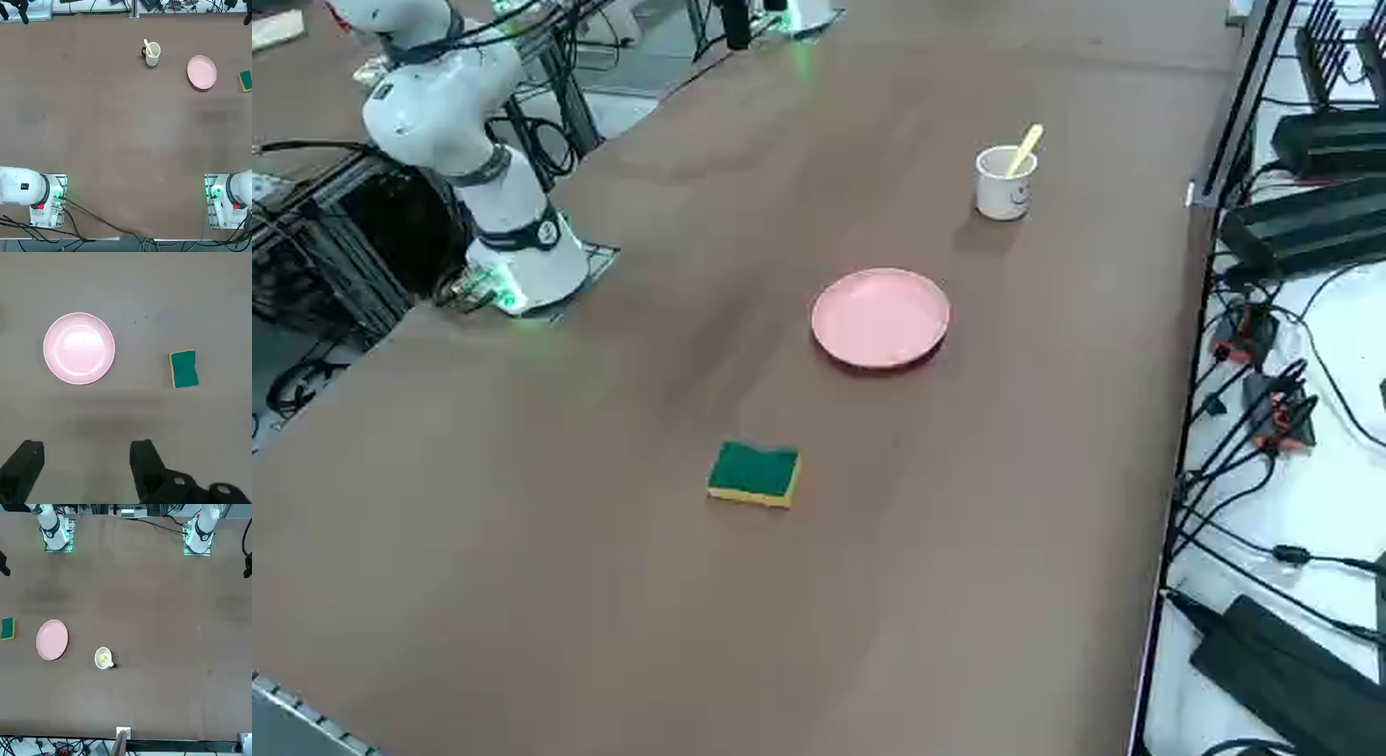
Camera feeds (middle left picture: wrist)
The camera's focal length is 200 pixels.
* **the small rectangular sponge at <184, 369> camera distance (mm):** 568
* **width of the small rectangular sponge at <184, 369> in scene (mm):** 69
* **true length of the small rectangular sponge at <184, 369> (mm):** 103
